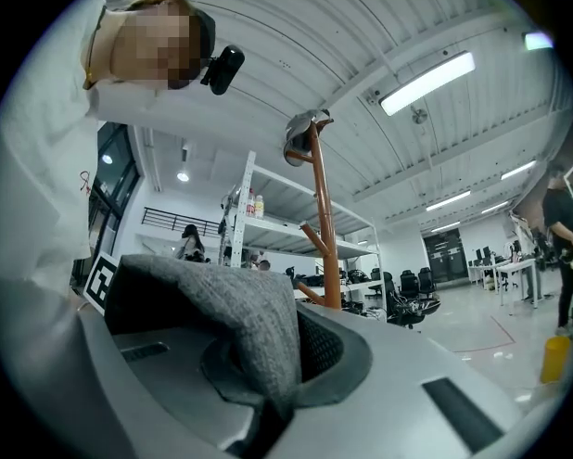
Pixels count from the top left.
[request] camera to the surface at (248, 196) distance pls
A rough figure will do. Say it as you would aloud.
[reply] Eighty-four centimetres.
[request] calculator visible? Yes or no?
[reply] No.
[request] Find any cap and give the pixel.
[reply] (301, 133)
